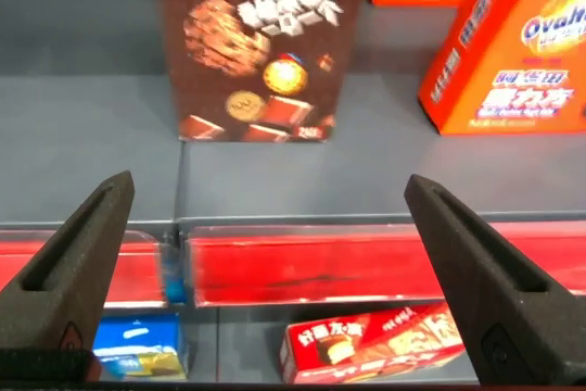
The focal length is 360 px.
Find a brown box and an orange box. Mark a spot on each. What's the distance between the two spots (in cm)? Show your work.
Brown box: at (259, 50), depth: about 17.8 cm
Orange box: at (510, 80), depth: about 20.3 cm
Offset across the image: about 14.6 cm
Depth offset = 20.3 - 17.8 = 2.5 cm
Total distance = sqrt(offset across the image^2 + depth offset^2) = sqrt(14.6^2 + 2.5^2) = 14.8 cm
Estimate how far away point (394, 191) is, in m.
0.204
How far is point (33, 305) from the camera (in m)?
0.070
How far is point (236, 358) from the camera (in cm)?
54.2
